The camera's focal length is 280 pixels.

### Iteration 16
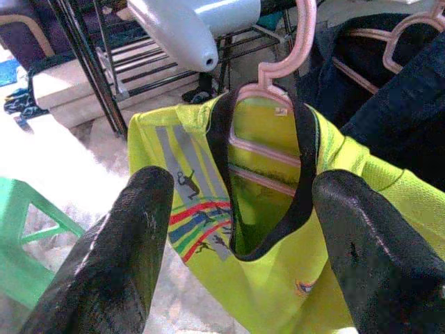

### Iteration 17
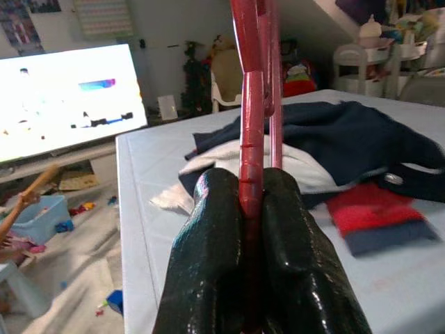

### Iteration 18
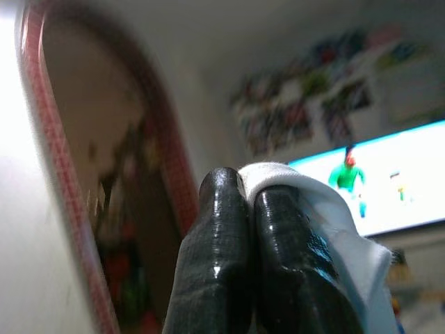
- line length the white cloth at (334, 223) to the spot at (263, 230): 0.03 meters
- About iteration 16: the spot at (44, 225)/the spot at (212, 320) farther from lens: the spot at (44, 225)
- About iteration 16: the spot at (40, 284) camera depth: 0.66 meters
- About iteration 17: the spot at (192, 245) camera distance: 0.06 meters
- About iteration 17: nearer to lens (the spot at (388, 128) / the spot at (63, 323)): the spot at (388, 128)
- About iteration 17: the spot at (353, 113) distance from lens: 0.31 meters
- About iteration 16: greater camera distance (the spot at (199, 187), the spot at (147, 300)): the spot at (199, 187)
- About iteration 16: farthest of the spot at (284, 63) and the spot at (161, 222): the spot at (284, 63)
